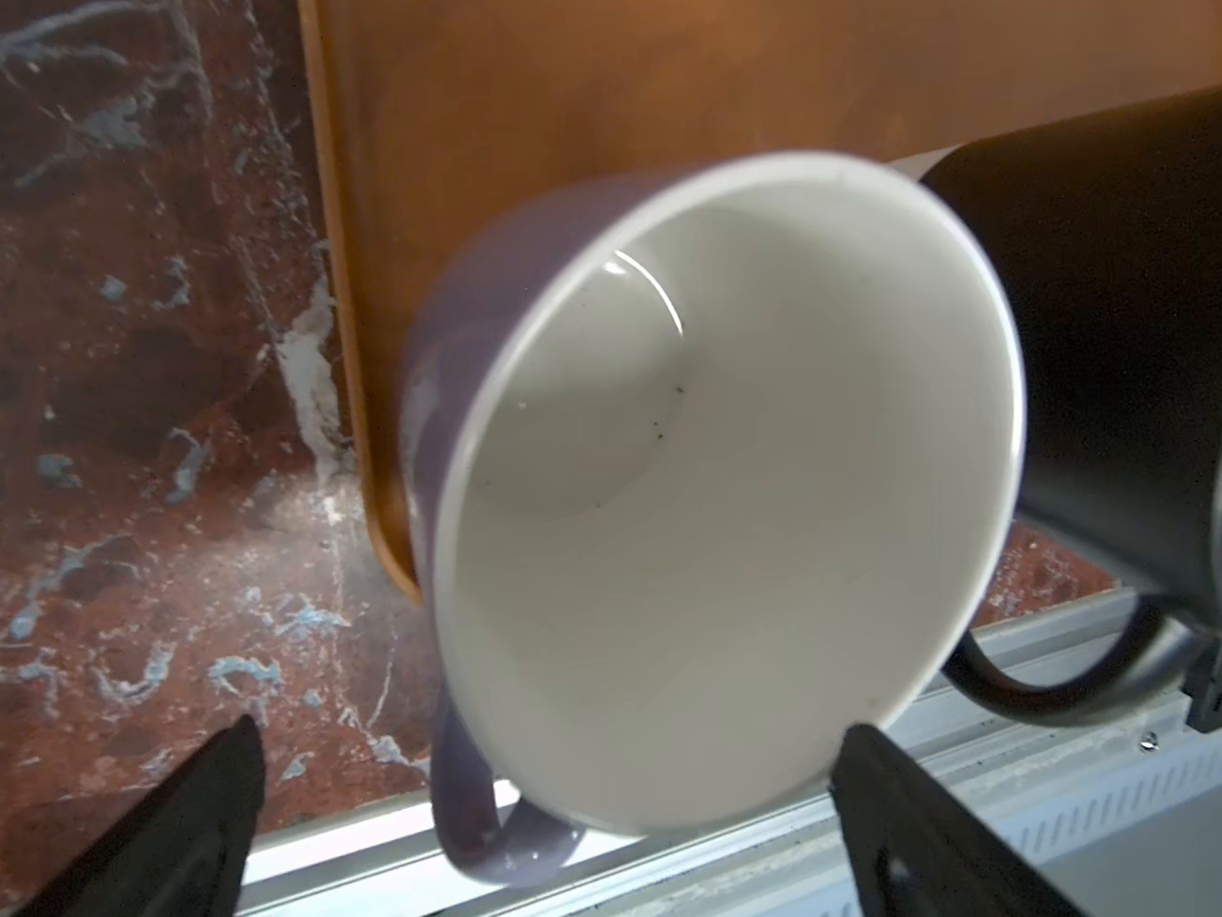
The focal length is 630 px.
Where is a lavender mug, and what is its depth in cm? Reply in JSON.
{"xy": [607, 422], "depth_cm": 16.0}
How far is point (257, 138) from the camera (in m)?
0.132
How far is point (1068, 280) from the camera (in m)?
0.102
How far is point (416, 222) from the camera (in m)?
0.141
